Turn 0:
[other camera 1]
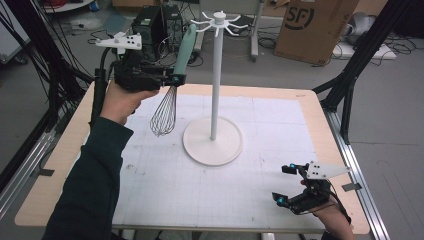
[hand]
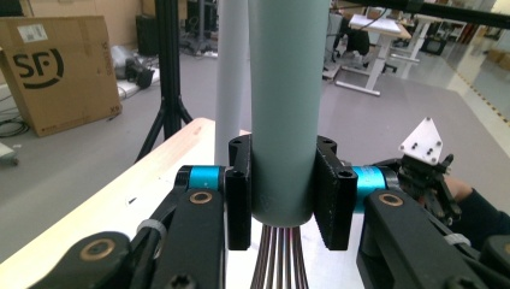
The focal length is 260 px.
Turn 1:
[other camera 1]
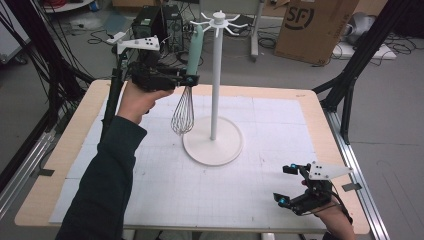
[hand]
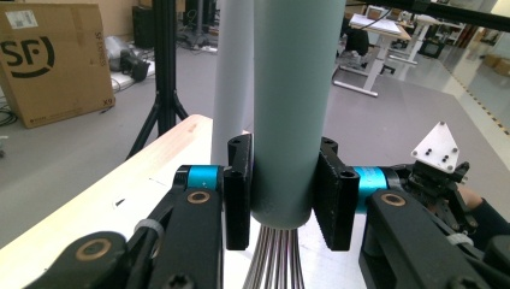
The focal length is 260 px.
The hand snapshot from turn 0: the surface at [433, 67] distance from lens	16 feet
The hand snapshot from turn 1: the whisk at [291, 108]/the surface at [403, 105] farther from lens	the surface at [403, 105]
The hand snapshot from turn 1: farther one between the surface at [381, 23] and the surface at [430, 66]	the surface at [430, 66]
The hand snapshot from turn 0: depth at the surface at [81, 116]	5 feet
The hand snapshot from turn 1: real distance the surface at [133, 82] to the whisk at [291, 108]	8 feet
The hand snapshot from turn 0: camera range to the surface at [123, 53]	7 feet
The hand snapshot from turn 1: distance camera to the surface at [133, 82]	7 feet
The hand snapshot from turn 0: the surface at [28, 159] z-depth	5 feet
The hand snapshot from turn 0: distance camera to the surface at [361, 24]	9 feet
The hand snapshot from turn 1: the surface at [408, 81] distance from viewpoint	13 feet
